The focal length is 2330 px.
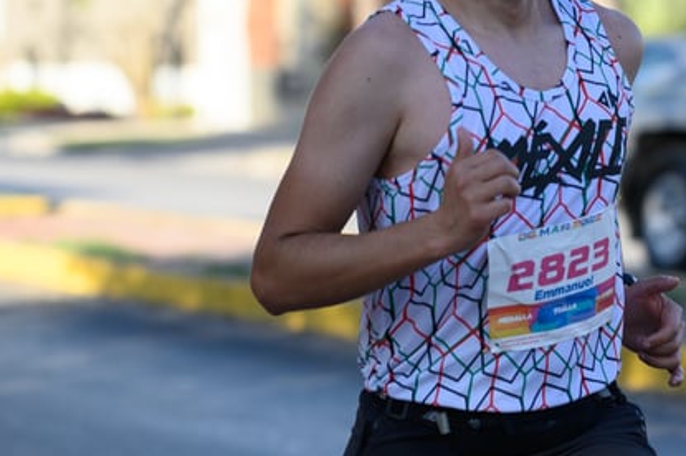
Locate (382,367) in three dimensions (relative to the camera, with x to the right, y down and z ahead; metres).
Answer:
(0.06, 0.22, 3.69)

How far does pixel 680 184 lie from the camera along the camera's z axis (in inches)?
549

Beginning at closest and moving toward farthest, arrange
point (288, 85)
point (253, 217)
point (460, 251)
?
1. point (460, 251)
2. point (253, 217)
3. point (288, 85)

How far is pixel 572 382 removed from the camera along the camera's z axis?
12.0 ft

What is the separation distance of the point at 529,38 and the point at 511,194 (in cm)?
46

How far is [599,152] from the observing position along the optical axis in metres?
3.69

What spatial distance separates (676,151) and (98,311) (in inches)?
143

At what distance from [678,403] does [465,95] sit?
656 centimetres

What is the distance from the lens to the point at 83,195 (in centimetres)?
2220

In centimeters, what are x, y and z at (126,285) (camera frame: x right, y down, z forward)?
(-127, 33, 1379)

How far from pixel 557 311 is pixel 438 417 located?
0.25 meters

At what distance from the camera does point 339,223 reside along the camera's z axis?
11.8ft

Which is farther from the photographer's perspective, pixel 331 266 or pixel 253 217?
pixel 253 217

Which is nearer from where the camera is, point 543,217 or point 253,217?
point 543,217

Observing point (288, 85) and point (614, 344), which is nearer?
point (614, 344)

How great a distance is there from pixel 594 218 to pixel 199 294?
9.62m

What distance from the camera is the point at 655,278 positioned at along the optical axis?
3973mm

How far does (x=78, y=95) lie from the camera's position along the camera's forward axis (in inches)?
1732

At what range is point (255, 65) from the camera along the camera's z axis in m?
39.8

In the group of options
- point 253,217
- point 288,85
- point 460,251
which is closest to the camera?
point 460,251

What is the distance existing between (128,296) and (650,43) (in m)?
8.68

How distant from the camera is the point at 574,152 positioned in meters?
3.64

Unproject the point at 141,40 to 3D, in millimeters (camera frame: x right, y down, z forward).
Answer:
(-3592, -3346, 41667)
